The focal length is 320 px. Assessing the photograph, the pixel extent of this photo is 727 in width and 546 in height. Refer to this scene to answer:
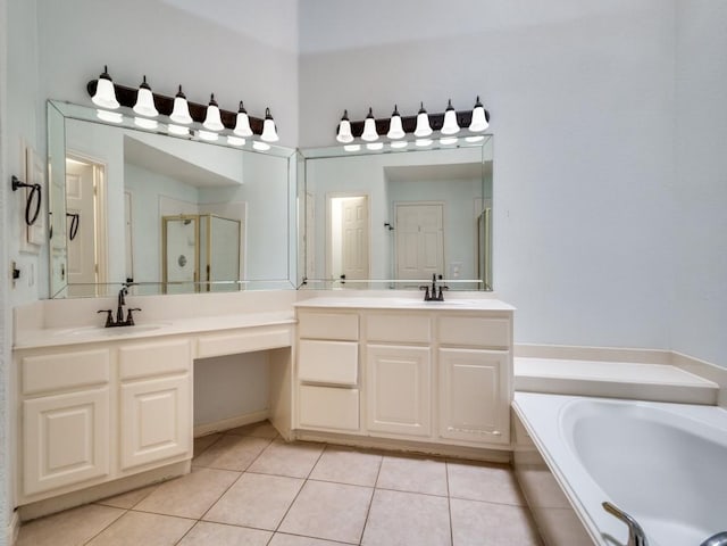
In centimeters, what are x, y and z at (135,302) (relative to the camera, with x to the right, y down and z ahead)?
(-136, 17, 188)

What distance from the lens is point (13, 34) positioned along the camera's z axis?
1.41 m

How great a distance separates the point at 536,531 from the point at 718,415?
104 centimetres

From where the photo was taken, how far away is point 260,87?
2346 mm

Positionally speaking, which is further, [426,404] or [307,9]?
[307,9]

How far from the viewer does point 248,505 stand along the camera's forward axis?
4.87ft

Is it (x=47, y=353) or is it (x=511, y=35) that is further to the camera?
(x=511, y=35)

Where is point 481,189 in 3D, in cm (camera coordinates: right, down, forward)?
(83, -59, 222)

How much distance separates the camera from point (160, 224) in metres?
2.00

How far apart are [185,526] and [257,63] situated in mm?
2803

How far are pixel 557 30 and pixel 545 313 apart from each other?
1.86 metres

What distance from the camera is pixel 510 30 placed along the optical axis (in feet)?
7.01

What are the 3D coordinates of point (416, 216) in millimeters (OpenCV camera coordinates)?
(385, -410, 2297)

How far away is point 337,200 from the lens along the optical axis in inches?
96.7

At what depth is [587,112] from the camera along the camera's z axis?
6.68ft

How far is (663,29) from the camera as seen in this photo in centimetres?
194

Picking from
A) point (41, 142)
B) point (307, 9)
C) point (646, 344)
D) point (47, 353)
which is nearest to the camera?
point (47, 353)

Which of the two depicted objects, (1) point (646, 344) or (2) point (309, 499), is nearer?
(2) point (309, 499)

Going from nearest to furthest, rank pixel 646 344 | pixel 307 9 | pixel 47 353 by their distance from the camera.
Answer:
pixel 47 353 < pixel 646 344 < pixel 307 9

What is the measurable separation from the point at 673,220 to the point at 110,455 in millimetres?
3353

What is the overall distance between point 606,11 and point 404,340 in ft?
7.99

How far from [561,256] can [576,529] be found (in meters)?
1.58

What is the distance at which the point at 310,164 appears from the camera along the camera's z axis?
2480 millimetres
